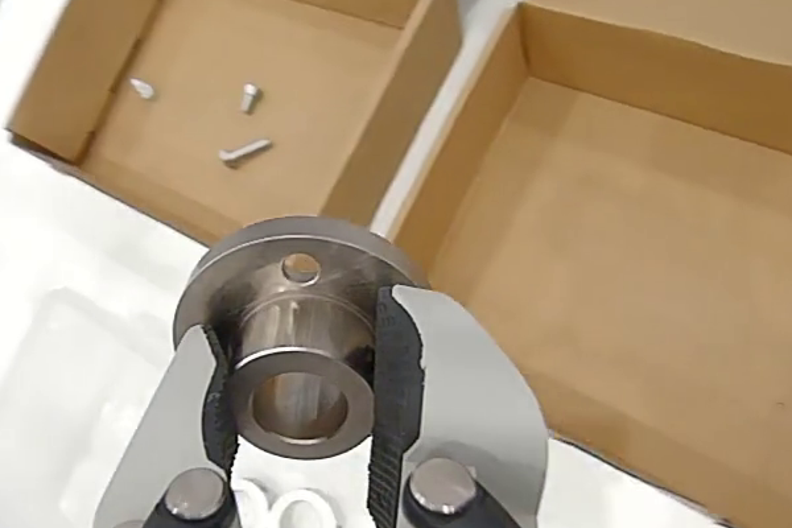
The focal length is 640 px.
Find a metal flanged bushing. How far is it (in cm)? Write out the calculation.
Location: (288, 291)
Edges: (248, 440), (328, 219)
Size in pixels = sqrt((328 - 248)**2 + (440 - 219)**2) = 235 px
Actual size ~ 4.7 cm
Depth = focal length * actual size / size in pixels = 640 * 4.7 / 235 = 12.8 cm
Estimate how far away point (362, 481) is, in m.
0.426
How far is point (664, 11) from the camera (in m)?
0.337
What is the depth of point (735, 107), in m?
0.341
